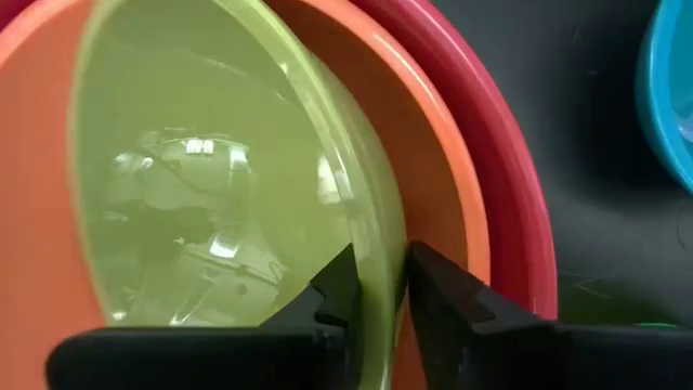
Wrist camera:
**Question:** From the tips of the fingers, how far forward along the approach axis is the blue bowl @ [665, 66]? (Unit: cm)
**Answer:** 6.0 centimetres.

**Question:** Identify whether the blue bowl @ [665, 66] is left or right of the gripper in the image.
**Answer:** Right.

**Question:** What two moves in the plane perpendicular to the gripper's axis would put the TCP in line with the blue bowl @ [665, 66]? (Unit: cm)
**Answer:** Right: 12.2 centimetres and up: 5.5 centimetres.

